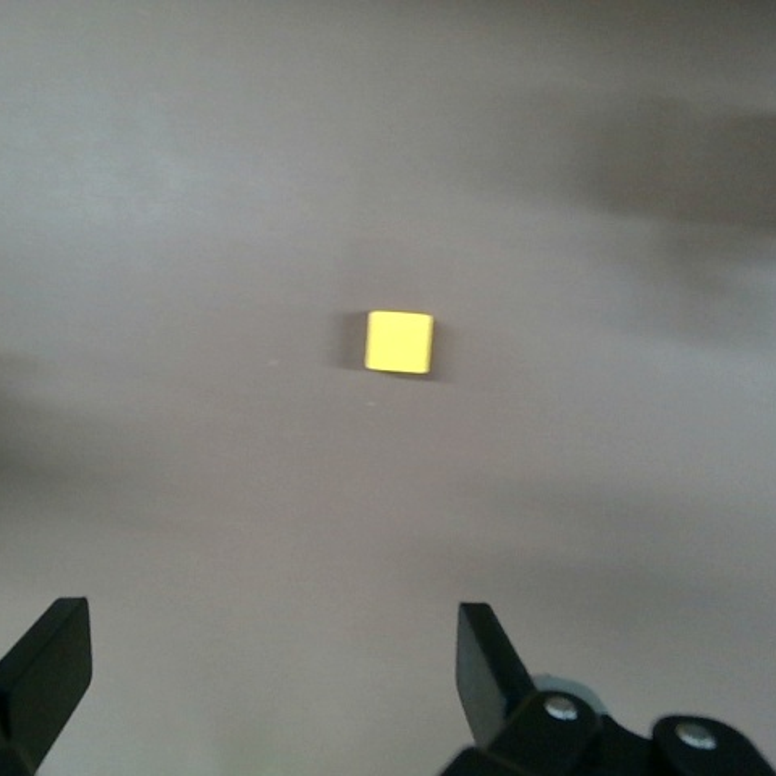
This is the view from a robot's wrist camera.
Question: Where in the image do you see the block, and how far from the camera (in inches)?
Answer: x=398, y=340, 21.2 inches

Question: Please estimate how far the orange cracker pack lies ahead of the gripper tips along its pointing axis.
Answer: I can't spot any orange cracker pack.

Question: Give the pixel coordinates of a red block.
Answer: I don't see a red block.

